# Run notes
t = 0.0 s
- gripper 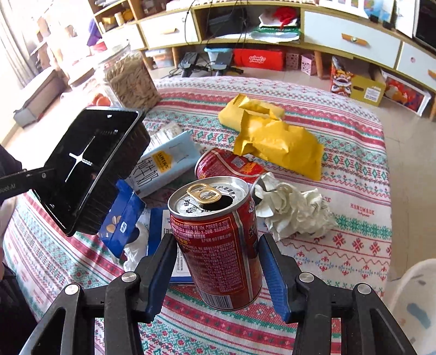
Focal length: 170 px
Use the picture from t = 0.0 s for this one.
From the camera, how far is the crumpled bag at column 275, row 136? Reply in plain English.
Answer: The camera sees the crumpled bag at column 275, row 136 at a depth of 20.9 cm.
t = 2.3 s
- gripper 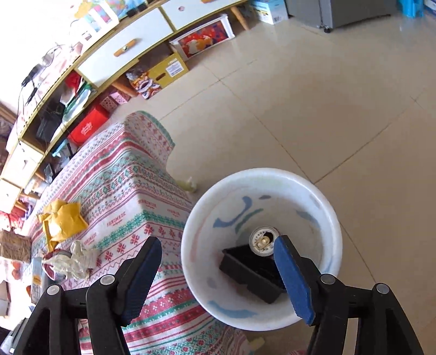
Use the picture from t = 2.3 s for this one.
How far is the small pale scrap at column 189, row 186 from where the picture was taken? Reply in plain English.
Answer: The z-distance from the camera to the small pale scrap at column 189, row 186 is 58.5 cm.
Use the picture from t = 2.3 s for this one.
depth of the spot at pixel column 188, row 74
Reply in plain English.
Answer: The spot at pixel column 188, row 74 lies at roughly 92.5 cm from the camera.
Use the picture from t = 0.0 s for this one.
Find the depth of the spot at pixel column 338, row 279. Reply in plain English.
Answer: Along the camera's viewing axis, the spot at pixel column 338, row 279 is 15.1 cm out.
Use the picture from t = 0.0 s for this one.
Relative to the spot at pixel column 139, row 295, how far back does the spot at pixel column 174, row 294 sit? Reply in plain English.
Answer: Along the optical axis, the spot at pixel column 174, row 294 is offset behind the spot at pixel column 139, row 295 by 10.9 cm.
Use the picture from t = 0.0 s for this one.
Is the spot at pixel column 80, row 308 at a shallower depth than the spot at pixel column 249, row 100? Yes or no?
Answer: yes
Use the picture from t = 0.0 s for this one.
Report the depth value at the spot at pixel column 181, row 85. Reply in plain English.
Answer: Seen from the camera, the spot at pixel column 181, row 85 lies at a depth of 38.2 cm.
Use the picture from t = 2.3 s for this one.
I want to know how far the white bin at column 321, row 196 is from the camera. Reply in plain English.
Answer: The depth of the white bin at column 321, row 196 is 18.9 cm.
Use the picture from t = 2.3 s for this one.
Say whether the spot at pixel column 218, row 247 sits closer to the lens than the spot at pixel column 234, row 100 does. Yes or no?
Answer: yes
